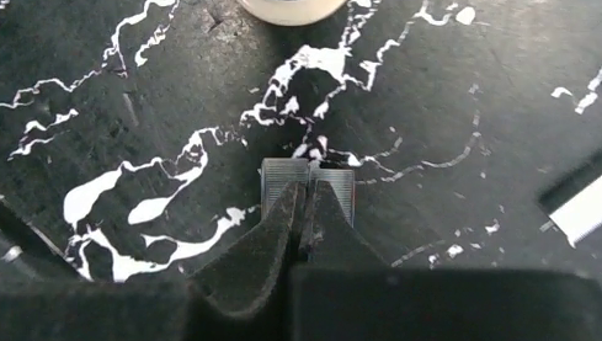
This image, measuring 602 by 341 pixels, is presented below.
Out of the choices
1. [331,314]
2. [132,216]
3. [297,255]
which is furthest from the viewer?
[132,216]

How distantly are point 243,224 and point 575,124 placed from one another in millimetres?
103

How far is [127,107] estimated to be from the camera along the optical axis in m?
0.156

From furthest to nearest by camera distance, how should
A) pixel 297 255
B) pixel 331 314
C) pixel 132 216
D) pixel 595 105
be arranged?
pixel 132 216, pixel 595 105, pixel 297 255, pixel 331 314

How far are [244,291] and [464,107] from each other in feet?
0.316

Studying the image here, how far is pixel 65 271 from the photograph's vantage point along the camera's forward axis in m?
0.184

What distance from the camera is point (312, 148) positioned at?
157mm

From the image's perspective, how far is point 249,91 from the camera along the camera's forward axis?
15.1 cm

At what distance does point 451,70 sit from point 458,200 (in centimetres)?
4.1

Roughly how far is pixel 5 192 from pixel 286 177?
8.8 centimetres

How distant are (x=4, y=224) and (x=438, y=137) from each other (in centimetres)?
14.2

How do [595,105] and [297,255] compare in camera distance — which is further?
[595,105]

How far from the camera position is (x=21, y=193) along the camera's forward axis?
0.171 metres

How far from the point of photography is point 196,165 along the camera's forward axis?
0.532 ft

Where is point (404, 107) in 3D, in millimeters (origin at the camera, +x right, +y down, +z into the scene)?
(30, -18, 149)

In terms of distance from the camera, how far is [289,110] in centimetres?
15.2

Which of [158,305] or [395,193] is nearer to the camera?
[158,305]

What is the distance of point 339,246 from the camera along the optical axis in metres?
0.097

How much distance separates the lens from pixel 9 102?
158mm

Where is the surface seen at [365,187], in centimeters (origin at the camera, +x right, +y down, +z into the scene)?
(2.0, 0.5, 16.1)

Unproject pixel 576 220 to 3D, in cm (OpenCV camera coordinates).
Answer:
(8.1, 1.5, 15.2)

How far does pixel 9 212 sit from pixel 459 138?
144 mm

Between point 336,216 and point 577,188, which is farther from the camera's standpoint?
point 577,188
